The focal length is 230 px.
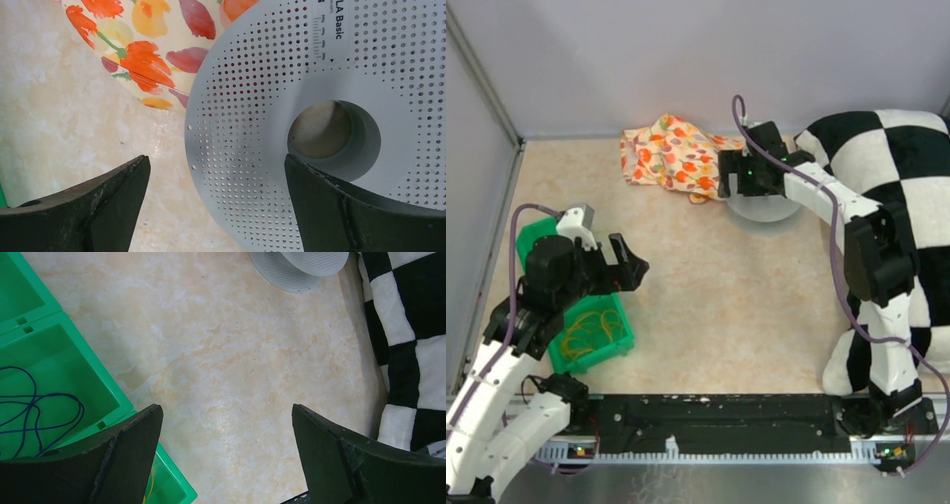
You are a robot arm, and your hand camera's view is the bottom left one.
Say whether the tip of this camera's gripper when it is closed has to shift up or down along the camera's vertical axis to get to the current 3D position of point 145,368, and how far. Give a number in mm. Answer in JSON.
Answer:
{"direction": "up", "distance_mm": 33}

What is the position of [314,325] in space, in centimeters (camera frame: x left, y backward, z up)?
(-18.2, -46.7, 10.9)

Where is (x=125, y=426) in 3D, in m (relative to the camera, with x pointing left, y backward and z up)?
(0.045, -0.101, -0.021)

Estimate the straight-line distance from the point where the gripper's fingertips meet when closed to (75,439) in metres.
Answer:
0.162

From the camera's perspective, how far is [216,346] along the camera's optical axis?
37.2 centimetres

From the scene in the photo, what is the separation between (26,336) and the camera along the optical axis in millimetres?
207

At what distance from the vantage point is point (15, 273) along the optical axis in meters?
0.250

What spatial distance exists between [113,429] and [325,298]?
51.3 centimetres

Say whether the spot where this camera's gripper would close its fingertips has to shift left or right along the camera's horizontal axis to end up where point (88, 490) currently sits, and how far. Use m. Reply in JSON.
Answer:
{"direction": "left", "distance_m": 0.043}

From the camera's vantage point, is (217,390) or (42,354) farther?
(217,390)

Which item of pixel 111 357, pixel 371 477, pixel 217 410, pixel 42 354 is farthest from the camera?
pixel 217 410

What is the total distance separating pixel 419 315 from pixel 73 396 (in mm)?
590

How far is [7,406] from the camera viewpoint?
0.253 meters

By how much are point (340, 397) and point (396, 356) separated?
141 mm

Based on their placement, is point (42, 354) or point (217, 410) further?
point (217, 410)

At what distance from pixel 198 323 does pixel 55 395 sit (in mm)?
216

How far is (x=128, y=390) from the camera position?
1.018ft

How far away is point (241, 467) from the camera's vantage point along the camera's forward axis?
363 millimetres

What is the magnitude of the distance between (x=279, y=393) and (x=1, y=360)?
0.369 m

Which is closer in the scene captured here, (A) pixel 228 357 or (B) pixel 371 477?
(B) pixel 371 477

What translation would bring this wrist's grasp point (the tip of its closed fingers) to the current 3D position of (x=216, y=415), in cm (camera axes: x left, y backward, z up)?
(1.6, -20.8, -3.9)

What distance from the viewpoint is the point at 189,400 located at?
343 mm

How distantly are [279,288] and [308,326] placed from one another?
97 mm

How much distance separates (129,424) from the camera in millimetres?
102

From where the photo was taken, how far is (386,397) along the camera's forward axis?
530 millimetres

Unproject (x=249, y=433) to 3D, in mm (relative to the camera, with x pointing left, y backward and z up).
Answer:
(-38, -376, -92)

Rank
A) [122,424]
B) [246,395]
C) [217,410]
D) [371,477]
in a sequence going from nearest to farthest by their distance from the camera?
[371,477], [122,424], [217,410], [246,395]
